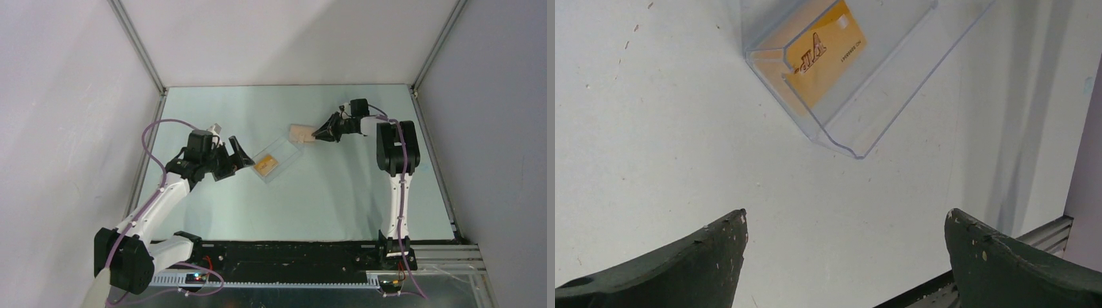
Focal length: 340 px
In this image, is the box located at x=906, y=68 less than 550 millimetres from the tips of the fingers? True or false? True.
